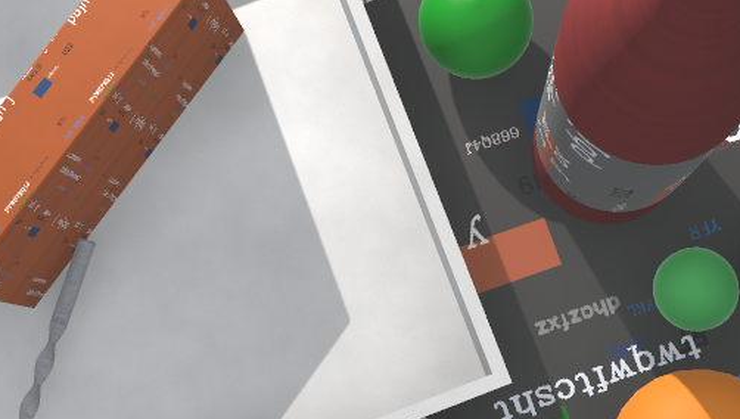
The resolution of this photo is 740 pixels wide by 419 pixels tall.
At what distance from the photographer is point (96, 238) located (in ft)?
1.934

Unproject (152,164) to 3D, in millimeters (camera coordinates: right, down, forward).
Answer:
(-112, -23, 593)

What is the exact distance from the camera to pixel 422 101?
1.937 feet

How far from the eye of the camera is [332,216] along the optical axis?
22.89 inches

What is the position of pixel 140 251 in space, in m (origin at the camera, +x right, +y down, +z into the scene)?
(-0.116, 0.021, 0.587)

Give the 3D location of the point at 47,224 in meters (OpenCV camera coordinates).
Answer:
(-0.149, 0.007, 0.536)

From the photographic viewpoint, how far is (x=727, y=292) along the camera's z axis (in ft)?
1.728

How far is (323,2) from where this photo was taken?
0.600 meters

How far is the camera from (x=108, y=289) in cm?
58.5

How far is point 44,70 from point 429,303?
0.698 ft

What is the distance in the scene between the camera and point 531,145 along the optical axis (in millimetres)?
581

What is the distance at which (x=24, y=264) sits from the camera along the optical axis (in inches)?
21.31

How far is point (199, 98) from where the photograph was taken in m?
0.597
